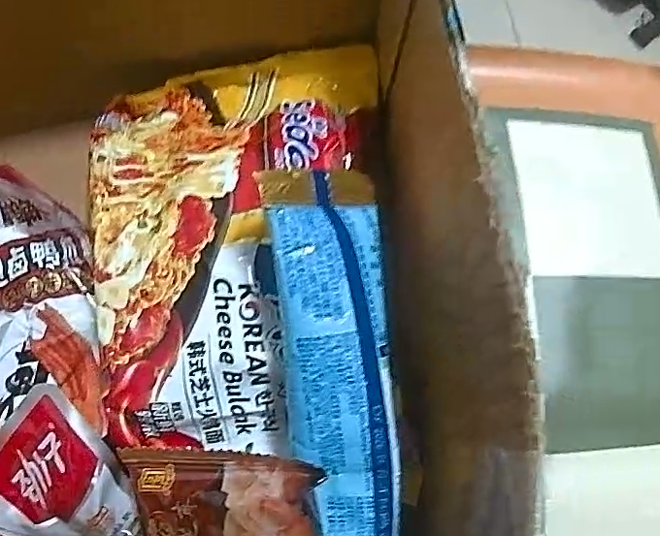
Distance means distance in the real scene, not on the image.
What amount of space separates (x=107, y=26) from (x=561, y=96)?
207mm

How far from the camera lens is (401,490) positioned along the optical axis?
182mm

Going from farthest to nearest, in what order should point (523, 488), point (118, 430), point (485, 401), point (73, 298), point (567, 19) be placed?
point (567, 19) > point (73, 298) > point (118, 430) > point (485, 401) > point (523, 488)

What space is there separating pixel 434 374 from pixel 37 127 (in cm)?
20.5

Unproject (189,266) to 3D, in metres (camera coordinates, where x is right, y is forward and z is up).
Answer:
(-0.046, 0.193, 0.001)

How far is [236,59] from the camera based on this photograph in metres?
0.230

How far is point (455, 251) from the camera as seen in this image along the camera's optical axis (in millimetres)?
159

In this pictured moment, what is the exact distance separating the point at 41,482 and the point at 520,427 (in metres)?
0.164

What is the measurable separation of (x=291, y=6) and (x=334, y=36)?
24 mm

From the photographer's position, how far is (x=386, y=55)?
0.210m

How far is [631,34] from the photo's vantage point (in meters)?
1.178

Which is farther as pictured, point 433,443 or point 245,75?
point 245,75

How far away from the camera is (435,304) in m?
0.177

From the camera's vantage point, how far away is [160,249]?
7.67 inches

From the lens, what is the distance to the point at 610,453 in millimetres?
231

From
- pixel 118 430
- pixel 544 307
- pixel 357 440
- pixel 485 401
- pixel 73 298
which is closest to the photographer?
pixel 485 401

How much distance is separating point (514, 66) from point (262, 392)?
199 mm

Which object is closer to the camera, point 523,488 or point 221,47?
point 523,488

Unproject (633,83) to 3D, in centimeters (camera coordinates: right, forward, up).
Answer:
(16.0, 27.7, 10.2)

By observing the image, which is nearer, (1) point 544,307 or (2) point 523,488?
(2) point 523,488

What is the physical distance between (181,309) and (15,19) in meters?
0.125

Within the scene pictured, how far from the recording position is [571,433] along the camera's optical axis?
23.3 centimetres

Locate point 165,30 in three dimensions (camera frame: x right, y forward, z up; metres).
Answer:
(-0.058, 0.207, 0.091)
